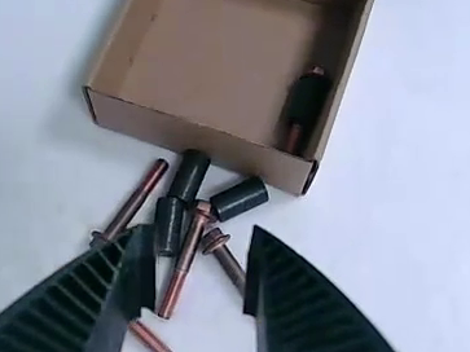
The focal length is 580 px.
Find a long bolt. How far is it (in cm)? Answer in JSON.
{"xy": [202, 212], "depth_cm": 35.9}
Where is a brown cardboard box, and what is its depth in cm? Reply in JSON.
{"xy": [232, 11], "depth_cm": 43.0}
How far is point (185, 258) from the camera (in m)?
0.353
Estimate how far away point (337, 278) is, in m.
0.354
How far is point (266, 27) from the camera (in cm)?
42.3
